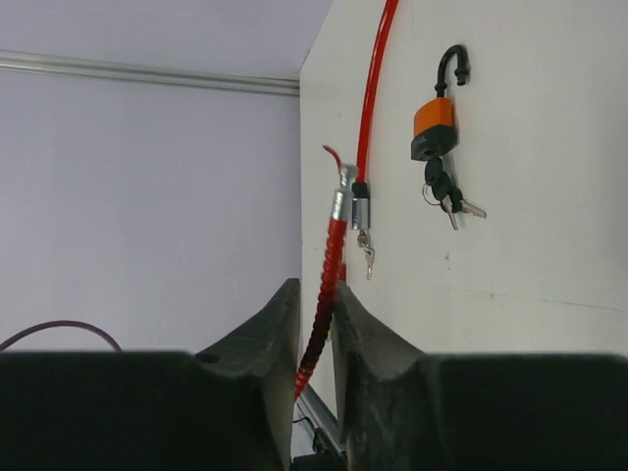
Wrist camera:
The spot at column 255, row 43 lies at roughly 0.771 metres from the camera.
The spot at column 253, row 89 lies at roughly 0.917 metres from the camera.
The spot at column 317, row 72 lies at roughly 0.744 metres from the camera.
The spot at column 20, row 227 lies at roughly 0.788 metres from the camera.
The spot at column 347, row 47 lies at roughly 0.575 metres from the camera.
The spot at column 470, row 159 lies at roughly 0.301 metres from the camera.
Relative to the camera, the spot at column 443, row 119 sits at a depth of 0.311 metres.
